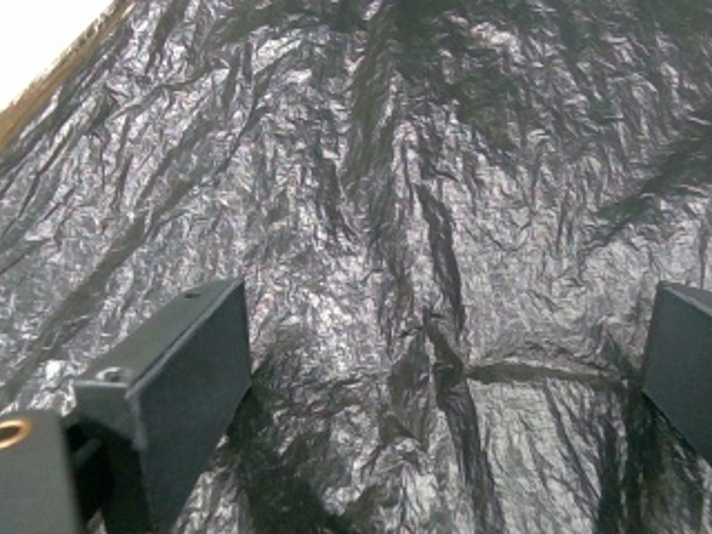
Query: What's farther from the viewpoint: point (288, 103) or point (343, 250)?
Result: Between point (288, 103) and point (343, 250), the more distant from the lens is point (288, 103).
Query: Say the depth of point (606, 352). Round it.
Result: From the viewpoint of this photo, point (606, 352) is 4 inches away.
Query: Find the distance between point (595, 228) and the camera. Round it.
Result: The depth at point (595, 228) is 5 inches.
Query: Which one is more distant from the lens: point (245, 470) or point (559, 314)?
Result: Of point (245, 470) and point (559, 314), the one sitting further away is point (559, 314).
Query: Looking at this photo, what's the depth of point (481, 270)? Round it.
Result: Point (481, 270) is at a depth of 5 inches.
